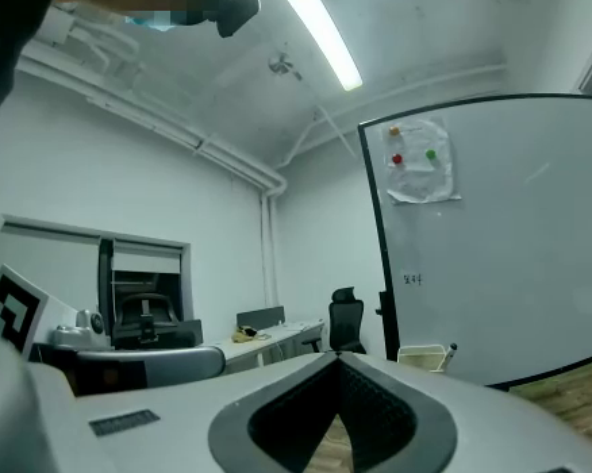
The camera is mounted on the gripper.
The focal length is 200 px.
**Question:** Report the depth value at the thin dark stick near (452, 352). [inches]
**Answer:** 12.3

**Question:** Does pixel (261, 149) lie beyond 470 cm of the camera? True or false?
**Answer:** false

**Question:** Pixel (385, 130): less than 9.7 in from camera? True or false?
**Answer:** false

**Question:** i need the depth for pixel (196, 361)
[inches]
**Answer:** 5.0

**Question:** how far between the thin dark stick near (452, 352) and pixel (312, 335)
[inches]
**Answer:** 91.4

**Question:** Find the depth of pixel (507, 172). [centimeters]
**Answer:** 38.1

